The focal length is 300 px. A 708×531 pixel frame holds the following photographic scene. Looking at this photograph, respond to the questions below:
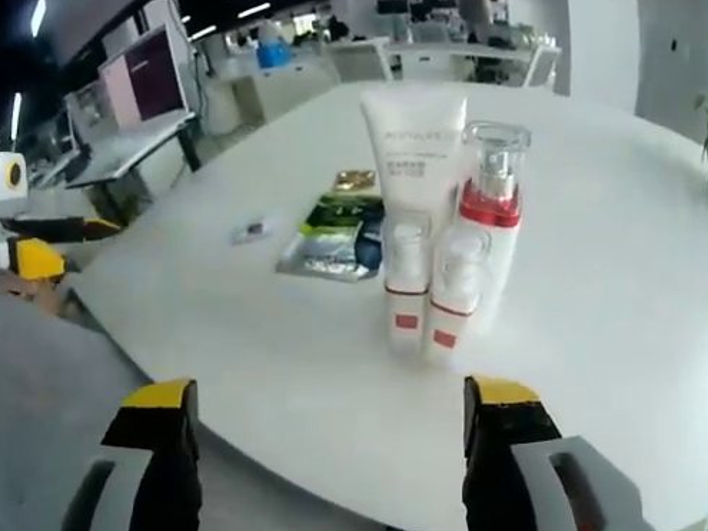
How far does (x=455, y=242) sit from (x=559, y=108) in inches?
34.84

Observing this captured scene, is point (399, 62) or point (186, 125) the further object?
point (399, 62)

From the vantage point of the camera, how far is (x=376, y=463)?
179mm

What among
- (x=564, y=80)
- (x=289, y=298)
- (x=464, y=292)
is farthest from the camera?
(x=564, y=80)

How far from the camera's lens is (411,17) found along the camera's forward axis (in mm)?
3315

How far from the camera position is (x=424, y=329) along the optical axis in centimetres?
20.1

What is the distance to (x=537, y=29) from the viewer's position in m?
3.107

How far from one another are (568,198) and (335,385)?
397mm

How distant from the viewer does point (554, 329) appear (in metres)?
0.225

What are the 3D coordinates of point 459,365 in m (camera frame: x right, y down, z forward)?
(0.085, 0.080, 0.224)

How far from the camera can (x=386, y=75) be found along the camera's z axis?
1.720 metres

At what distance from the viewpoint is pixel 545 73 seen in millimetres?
1288

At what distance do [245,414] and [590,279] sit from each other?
1.169ft

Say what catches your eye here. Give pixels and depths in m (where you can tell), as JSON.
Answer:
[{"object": "desk", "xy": [621, 335]}, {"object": "upright tube", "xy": [412, 171], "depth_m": 0.171}]

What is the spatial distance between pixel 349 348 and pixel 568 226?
304mm

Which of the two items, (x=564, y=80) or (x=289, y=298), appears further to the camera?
(x=564, y=80)

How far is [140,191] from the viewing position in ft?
5.411

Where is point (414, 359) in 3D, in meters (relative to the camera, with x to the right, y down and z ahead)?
(0.049, 0.077, 0.235)
